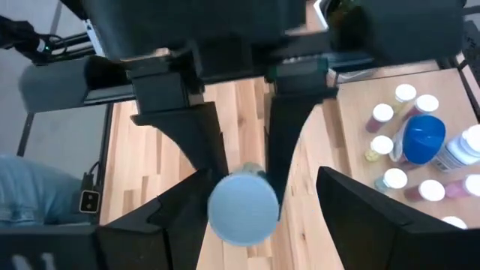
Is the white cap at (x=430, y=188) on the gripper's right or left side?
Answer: right
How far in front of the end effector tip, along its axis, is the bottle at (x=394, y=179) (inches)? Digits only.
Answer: 7.3
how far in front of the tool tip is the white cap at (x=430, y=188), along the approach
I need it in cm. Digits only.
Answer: 16.8
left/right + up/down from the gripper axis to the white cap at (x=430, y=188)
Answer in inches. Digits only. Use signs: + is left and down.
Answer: -9.0, 4.5
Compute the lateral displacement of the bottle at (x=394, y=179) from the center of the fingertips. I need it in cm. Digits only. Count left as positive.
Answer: -19.0
